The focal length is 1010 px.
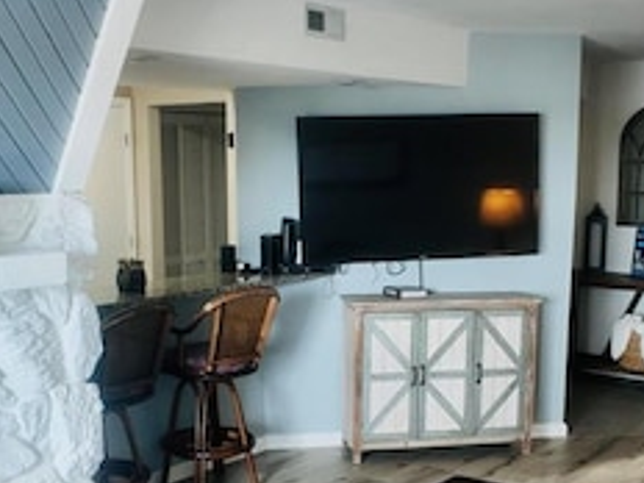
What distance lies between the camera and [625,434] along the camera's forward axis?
18.7 ft

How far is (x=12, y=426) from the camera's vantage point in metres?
3.27

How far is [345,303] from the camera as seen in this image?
5.19 m

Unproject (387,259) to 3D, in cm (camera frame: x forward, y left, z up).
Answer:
(529, -34, -10)

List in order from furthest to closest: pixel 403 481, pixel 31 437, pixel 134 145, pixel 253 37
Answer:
pixel 134 145 > pixel 403 481 > pixel 253 37 > pixel 31 437

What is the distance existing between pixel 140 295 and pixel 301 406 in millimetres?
1321

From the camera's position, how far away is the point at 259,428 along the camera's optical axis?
5339 millimetres

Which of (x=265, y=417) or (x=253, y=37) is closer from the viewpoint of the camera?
(x=253, y=37)

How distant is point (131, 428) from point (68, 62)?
1822 mm

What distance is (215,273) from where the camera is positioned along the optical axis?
17.7 feet

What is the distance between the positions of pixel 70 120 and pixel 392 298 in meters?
2.42

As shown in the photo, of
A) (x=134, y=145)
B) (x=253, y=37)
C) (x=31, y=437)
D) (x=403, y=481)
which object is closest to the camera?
(x=31, y=437)

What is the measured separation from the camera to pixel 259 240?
5.48m

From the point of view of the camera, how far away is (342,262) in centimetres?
522

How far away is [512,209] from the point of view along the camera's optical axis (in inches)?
214

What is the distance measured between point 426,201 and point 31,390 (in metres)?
2.60

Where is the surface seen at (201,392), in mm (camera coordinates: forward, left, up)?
(4529, 548, -690)

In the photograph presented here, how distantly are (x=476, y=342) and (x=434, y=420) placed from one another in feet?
1.52

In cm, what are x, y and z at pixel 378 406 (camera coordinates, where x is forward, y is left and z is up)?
(515, -30, -86)

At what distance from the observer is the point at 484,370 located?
5.25 meters

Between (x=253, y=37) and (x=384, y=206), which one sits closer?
(x=253, y=37)

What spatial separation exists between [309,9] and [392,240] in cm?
144

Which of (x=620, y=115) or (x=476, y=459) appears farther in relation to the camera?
(x=620, y=115)
